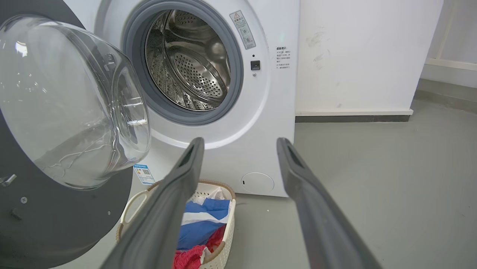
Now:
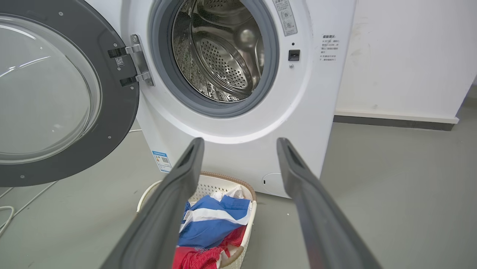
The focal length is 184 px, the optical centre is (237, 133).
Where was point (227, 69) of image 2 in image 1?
[202, 80]
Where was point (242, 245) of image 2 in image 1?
[223, 240]
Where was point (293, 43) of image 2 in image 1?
[253, 55]
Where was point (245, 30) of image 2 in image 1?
[216, 44]
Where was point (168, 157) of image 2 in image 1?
[149, 168]
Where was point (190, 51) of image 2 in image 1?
[165, 65]
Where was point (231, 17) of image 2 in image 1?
[201, 32]
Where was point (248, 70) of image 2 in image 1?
[222, 80]
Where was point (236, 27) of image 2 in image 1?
[207, 41]
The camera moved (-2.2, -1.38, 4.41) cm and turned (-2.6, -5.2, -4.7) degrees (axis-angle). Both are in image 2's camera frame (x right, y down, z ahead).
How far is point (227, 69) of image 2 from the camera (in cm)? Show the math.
Match in image 1: (202, 80)
Lens distortion: small
Corrected for the turn = (202, 80) rotated by (2.6, 5.2, 4.7) degrees = (223, 70)
Parallax in x = 223 - 227 = -4 px, too small to triangulate
Estimated depth ≈ 83.5 cm
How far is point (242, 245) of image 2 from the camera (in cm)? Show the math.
Match in image 1: (223, 240)
Lens distortion: small
Corrected for the turn = (223, 240) rotated by (2.6, 5.2, 4.7) degrees = (232, 228)
Parallax in y = 228 - 245 = -17 px
Pixels from centre = 228 - 133 = 95 px
Depth = (focal length · move down - pixels from centre · move ahead) / parallax = (184 · (-1.38) - 95 · 4.41) / (-17) = (-253.92 - 418.95) / (-17) = -672.87 / (-17) = 39.6 cm
